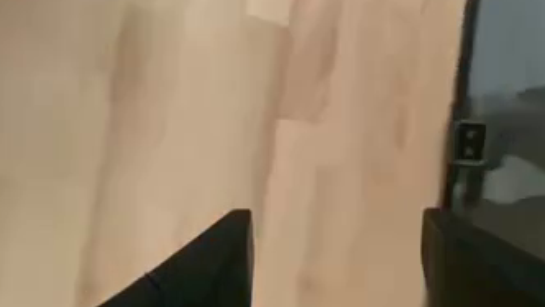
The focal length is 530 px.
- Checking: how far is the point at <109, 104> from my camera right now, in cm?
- Depth: 39.7 cm.
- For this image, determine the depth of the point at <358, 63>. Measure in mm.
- Its depth is about 494 mm.
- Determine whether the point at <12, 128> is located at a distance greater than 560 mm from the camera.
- nope
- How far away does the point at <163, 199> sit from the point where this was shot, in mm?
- I'd estimate 418 mm.
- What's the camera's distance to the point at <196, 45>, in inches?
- About 16.7 in.
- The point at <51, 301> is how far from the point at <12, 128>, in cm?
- Just about 12.5 cm.
